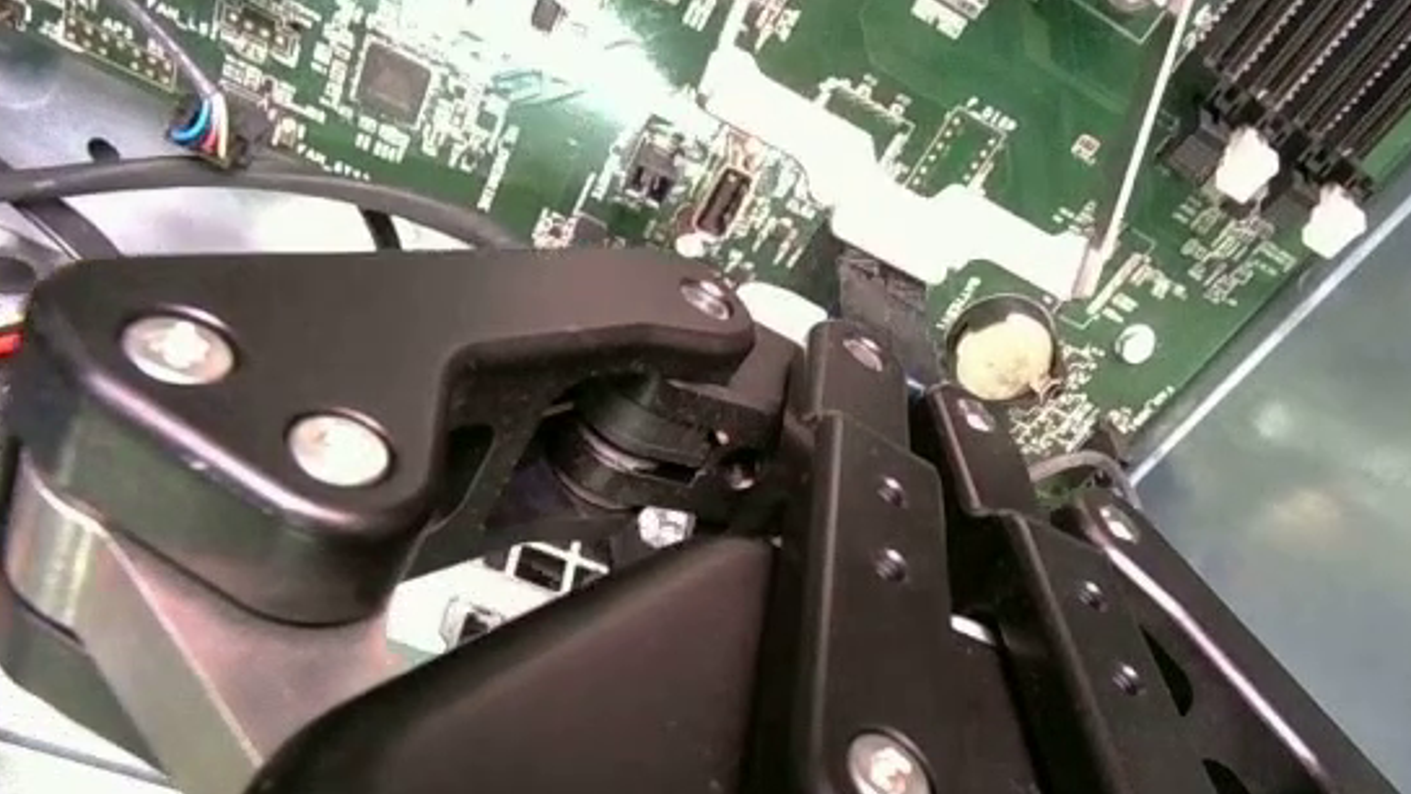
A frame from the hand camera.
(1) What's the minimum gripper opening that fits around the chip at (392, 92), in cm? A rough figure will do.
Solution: About 1 cm.
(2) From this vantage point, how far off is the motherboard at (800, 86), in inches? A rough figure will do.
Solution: About 7 in.
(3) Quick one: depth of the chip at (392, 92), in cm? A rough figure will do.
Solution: About 18 cm.
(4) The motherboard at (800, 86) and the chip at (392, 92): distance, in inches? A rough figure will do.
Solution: About 3 in.
